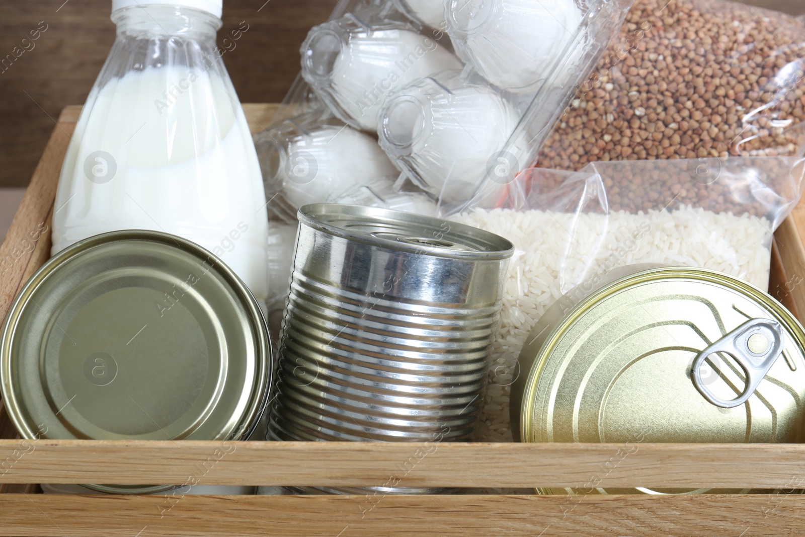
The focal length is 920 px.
1. From where this photo was taken, how far away is the can lid near 405,231?
A: 33 cm B: 16 cm
A
2. Depth of the pull tab ring near 747,354 from the viewer?
A: 19 cm B: 31 cm
B
3. closest to cam between pixel 536,269 and pixel 92,51?
A: pixel 92,51 B: pixel 536,269
B
4. how far away is the silver ribbed tin can near 387,327 from the camera in this shot
A: 30 cm B: 63 cm
A
5. Please tell me the depth of pixel 697,299 as seen from the camera.
A: 16 cm B: 32 cm
B
6. Tell me the distance from the viewpoint to pixel 226,388.
A: 31 cm B: 15 cm C: 64 cm D: 7 cm
A
7. I'm wondering how far the can lid near 405,231 is from the silver ribbed tin can near 387,327.
A: 11 cm B: 5 cm
B
